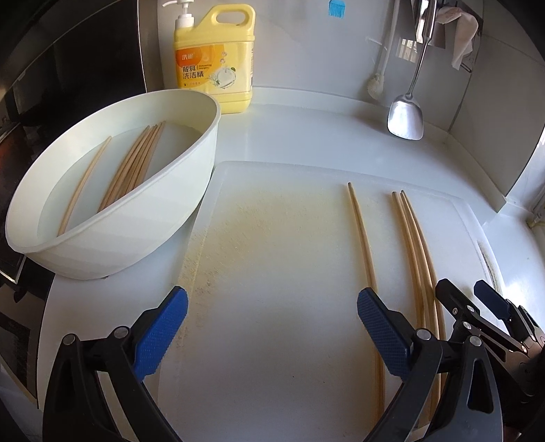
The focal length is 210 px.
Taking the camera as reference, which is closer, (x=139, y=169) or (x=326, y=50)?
(x=139, y=169)

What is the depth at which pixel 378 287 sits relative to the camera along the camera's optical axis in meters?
0.148

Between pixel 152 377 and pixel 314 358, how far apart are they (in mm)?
113

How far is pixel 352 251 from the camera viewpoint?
0.169 meters

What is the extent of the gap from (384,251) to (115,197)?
0.871ft

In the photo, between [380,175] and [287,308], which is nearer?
[287,308]

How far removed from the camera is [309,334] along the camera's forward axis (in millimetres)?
125

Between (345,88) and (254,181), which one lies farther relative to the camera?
(345,88)

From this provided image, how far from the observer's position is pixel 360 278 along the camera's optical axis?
0.502 feet

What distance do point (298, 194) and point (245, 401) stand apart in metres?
0.182

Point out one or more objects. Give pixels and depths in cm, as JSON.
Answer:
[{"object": "board", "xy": [273, 274], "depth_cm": 15.2}, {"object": "bowl", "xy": [190, 205], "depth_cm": 17.1}, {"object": "lone chopstick", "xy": [364, 247], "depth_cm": 17.1}]

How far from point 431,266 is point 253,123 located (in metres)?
0.327

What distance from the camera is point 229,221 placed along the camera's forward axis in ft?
0.596

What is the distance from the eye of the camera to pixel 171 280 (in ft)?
0.491

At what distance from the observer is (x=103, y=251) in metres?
0.112

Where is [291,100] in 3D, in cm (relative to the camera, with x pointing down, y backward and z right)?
(-25.7, -40.0, 3.9)

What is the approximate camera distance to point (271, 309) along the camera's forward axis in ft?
0.444

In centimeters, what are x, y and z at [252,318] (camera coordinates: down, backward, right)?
(6.5, -13.1, -1.4)
